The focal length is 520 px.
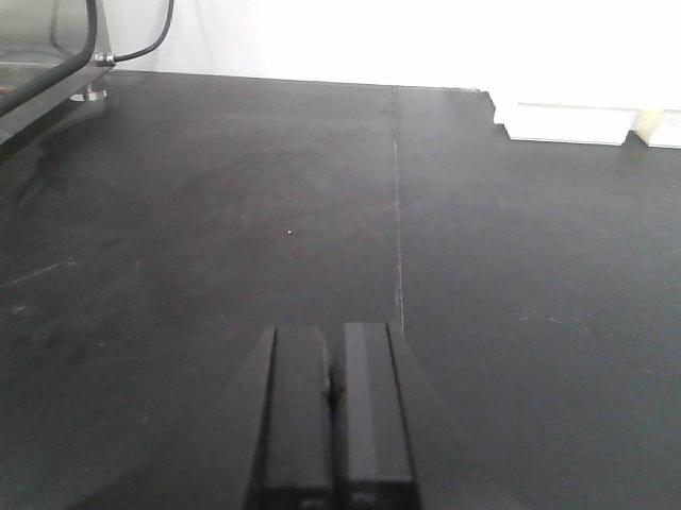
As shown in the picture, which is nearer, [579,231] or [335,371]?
[335,371]

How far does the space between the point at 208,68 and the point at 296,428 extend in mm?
820

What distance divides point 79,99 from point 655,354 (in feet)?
2.353

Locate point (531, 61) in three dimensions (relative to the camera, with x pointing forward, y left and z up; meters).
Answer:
(0.628, -0.242, 0.206)

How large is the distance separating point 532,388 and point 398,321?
0.299ft

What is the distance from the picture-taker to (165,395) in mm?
298

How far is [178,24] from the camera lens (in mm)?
794

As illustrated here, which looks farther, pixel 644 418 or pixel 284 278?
pixel 284 278

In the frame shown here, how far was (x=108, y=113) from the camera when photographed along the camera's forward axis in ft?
2.219

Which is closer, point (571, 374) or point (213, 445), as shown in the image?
point (213, 445)

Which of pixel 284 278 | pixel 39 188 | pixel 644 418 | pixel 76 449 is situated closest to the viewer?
pixel 76 449

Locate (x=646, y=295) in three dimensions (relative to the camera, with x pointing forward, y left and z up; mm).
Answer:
(386, -233, -46)

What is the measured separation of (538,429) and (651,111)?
44.4 centimetres

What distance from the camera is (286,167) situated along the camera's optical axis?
55.4 cm

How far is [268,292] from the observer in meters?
0.378

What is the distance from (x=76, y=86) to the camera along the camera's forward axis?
648mm

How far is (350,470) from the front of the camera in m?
0.070

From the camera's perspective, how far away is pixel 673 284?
1.311 feet

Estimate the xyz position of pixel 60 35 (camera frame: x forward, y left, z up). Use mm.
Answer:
(706, 361, 266)

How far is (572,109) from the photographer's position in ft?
1.899

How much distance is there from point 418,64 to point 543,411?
0.604 m

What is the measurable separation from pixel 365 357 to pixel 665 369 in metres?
0.312

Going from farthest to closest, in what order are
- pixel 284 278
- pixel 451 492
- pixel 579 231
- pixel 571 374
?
pixel 579 231 > pixel 284 278 > pixel 571 374 > pixel 451 492
